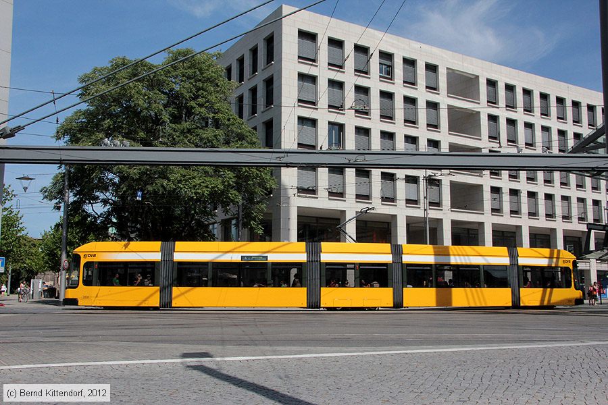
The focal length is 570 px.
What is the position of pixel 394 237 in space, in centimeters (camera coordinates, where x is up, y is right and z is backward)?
(-268, 687, -4341)

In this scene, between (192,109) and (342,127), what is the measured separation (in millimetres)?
13470

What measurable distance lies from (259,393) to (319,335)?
6.98 metres

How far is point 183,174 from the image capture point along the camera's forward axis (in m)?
28.7

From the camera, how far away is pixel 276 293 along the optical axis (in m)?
24.6

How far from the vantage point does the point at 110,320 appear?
1825 centimetres

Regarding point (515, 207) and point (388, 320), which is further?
point (515, 207)

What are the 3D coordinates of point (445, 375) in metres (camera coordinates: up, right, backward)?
(-2.41, 1.97, -7.98)

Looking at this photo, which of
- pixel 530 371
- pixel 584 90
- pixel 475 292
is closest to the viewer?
pixel 530 371

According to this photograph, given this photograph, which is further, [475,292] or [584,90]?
[584,90]

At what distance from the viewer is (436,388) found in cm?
711

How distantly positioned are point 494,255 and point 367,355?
1876cm

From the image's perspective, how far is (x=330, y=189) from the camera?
132ft

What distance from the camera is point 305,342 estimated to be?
12008 millimetres

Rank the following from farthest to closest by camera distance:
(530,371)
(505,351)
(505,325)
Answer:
(505,325)
(505,351)
(530,371)

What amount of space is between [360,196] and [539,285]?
644 inches

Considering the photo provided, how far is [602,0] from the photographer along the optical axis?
74.8ft

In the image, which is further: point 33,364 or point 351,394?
point 33,364

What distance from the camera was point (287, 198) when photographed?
38406 millimetres

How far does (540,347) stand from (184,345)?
23.1 ft

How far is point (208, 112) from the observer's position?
32.0 m

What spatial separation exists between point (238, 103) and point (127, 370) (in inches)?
1410

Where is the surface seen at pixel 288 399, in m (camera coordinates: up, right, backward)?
(-2.21, -0.18, -6.45)
